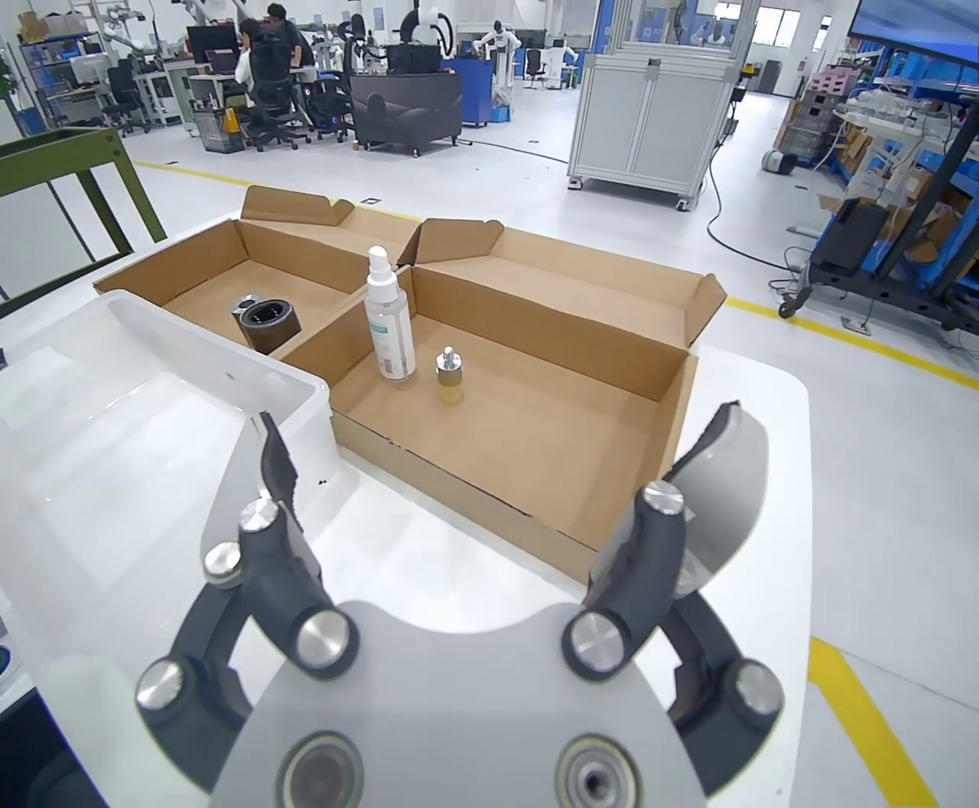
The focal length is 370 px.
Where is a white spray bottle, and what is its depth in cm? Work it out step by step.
Position in the image: (386, 323)
Opposite edges: (367, 317), (408, 310)
Span in the image = √((408 − 367)² + (317 − 310)²) = 42 px
Physical span ≈ 3.8 cm
Depth = focal length × physical span / span in the image = 370 × 3.8 / 42 = 33.5 cm
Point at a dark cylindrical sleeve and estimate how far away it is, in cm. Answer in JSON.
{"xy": [268, 326], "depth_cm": 35.4}
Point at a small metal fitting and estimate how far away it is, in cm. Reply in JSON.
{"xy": [451, 375], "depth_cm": 34.9}
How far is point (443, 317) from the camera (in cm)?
46.1
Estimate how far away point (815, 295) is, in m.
1.688
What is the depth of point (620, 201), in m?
2.464
